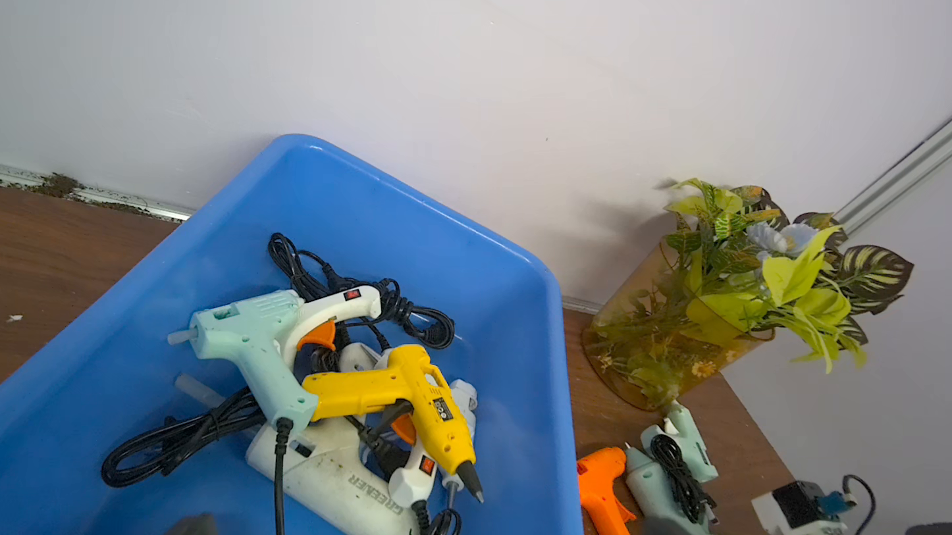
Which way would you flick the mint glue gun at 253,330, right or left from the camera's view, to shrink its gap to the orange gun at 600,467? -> right
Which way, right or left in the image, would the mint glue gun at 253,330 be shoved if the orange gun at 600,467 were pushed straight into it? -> left
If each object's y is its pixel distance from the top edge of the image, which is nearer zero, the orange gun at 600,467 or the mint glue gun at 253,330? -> the mint glue gun
